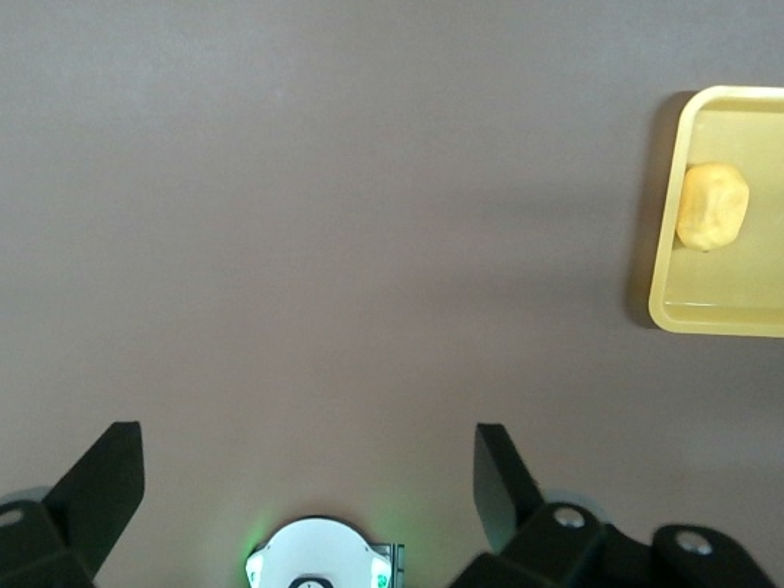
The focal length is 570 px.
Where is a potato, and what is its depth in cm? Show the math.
Location: (713, 201)
Opposite edges: (704, 251), (721, 164)
Span in the image = √((721 − 704)² + (251 − 164)²) = 89 px
Real span ≈ 8.8 cm
Depth = focal length × real span / span in the image = 570 × 8.8 / 89 = 56.4 cm
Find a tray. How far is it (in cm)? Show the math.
Location: (742, 288)
Opposite edges: (727, 86), (727, 334)
Span in the image = 334 − 86 = 248 px
Real span ≈ 26.2 cm
Depth = focal length × real span / span in the image = 570 × 26.2 / 248 = 60.2 cm
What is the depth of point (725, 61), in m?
0.566
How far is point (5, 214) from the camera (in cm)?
64.0
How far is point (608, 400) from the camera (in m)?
0.653
